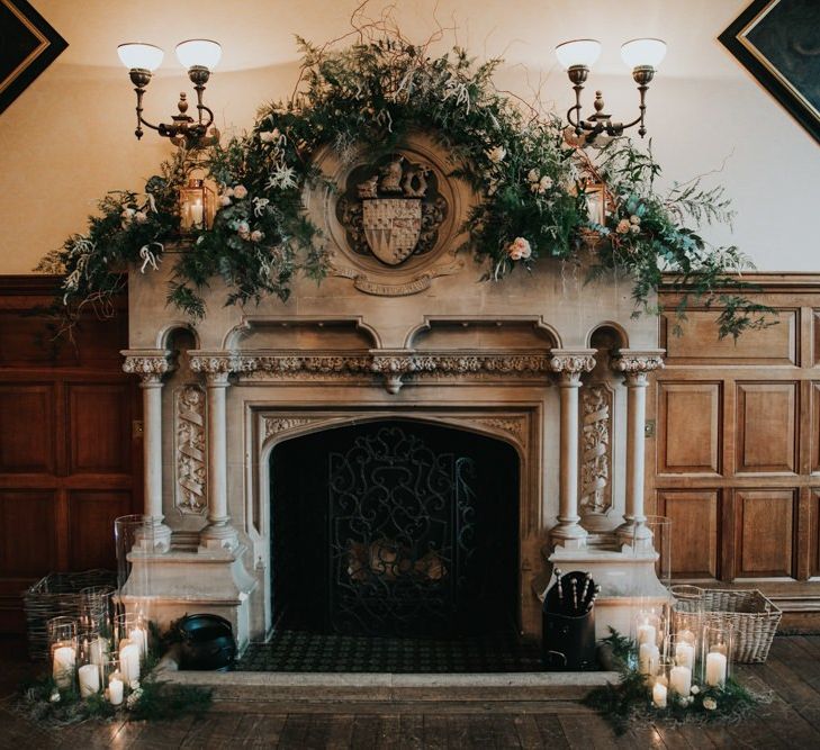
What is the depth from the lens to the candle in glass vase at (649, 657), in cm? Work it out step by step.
Edges: (648, 643), (648, 676)
Actual size across the view ≈ 16.0 cm
Size in pixels = 676 - 643 = 33 px
Focal length ≈ 830 px
Depth = focal length * actual size / size in pixels = 830 * 16.0 / 33 = 402.4 cm
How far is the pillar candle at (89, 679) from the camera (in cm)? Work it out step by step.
Edges: (87, 664), (90, 697)
Actual size across the view ≈ 15.6 cm
Size in pixels = sqrt((90 - 87)^2 + (697 - 664)^2) = 33 px
Depth = focal length * actual size / size in pixels = 830 * 15.6 / 33 = 392.4 cm
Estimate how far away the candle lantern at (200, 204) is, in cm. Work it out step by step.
Edges: (197, 178), (197, 229)
Actual size across the view ≈ 27.9 cm
Size in pixels = 229 - 178 = 51 px
Depth = focal length * actual size / size in pixels = 830 * 27.9 / 51 = 454.1 cm
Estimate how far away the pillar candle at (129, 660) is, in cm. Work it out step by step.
Edges: (129, 640), (129, 687)
Actual size across the view ≈ 21.9 cm
Size in pixels = 687 - 640 = 47 px
Depth = focal length * actual size / size in pixels = 830 * 21.9 / 47 = 386.7 cm
